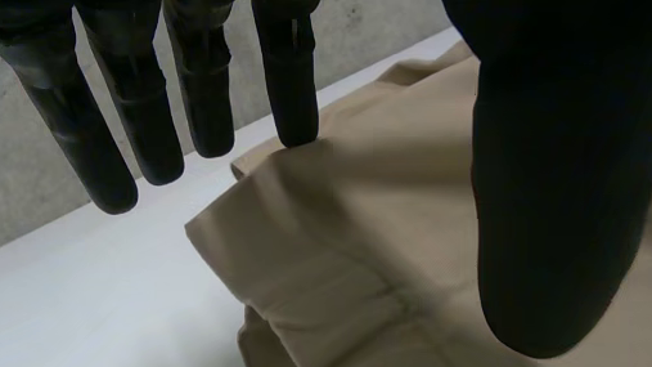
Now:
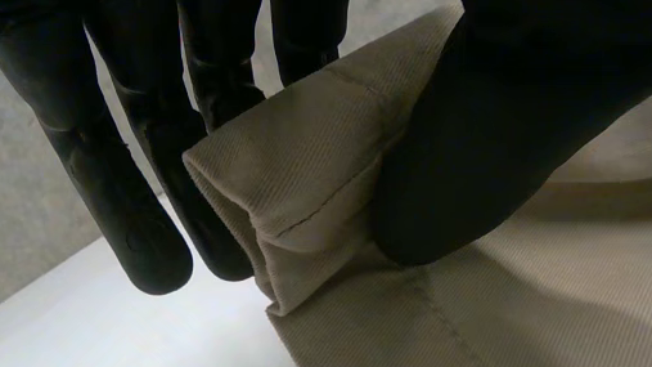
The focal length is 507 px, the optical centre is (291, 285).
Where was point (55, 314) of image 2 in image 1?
[2, 287]
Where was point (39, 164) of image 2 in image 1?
[6, 137]
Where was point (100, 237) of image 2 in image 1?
[61, 217]
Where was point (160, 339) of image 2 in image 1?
[93, 318]
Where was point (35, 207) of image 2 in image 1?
out of view
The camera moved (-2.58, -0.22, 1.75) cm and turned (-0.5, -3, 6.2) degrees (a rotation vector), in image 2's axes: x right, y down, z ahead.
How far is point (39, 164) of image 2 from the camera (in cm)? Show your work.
In image 1: (6, 137)
Lens distortion: small
Without the rotation = (6, 137) rotated by (0.5, 3, -6.2) degrees = (25, 166)
Disparity in x = 25 − 39 = -14 px
Pixels from centre = 25 − 291 = -266 px
Depth = (focal length × move right − pixels from centre × move ahead) / disparity = (507 × (-2.58) − (-266) × 1.75) / (-14) = (-1308.06 − (-465.5)) / (-14) = -842.56 / (-14) = 60.2 cm
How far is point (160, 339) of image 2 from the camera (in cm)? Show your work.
In image 1: (93, 318)
Lens distortion: small
Without the rotation = (93, 318) rotated by (0.5, 3, -6.2) degrees = (127, 332)
Disparity in x = 127 − 160 = -33 px
Pixels from centre = 127 − 291 = -164 px
Depth = (focal length × move right − pixels from centre × move ahead) / disparity = (507 × (-2.58) − (-164) × 1.75) / (-33) = (-1308.06 − (-287)) / (-33) = -1021.06 / (-33) = 30.9 cm
